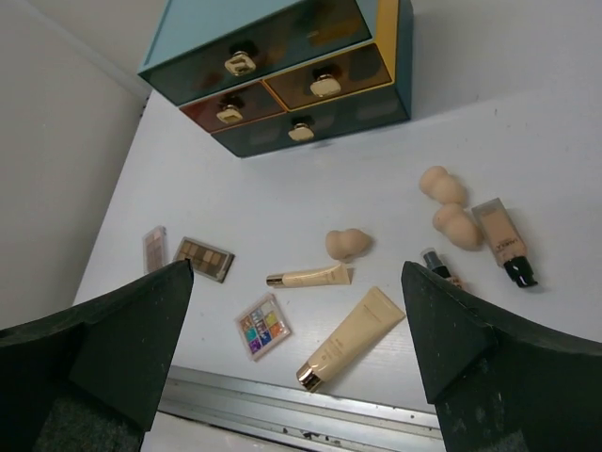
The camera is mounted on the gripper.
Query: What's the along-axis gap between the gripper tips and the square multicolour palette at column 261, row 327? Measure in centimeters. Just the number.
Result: 14.5
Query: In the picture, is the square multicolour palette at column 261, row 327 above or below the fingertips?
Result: Below.
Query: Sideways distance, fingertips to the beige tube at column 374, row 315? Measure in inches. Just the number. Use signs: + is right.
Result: +3.3
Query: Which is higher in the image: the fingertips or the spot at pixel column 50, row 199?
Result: The spot at pixel column 50, row 199.
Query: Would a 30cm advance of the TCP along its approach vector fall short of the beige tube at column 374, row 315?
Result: No.
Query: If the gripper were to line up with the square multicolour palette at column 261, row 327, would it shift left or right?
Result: left
